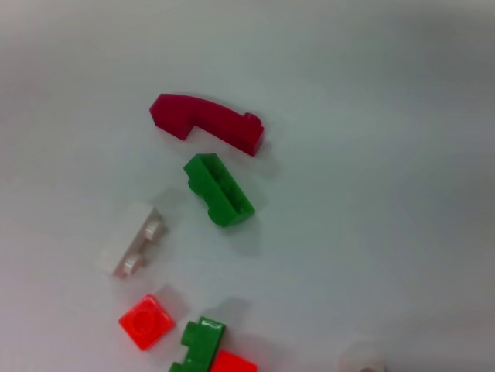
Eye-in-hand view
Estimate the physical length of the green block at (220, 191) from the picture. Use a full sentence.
Based on the photo, the length of the green block at (220, 191) is estimated at 0.034 m.
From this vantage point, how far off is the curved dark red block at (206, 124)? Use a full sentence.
The curved dark red block at (206, 124) appears at a camera distance of 0.207 m.
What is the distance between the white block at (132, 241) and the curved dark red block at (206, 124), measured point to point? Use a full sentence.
The distance of the white block at (132, 241) from the curved dark red block at (206, 124) is about 0.060 m.
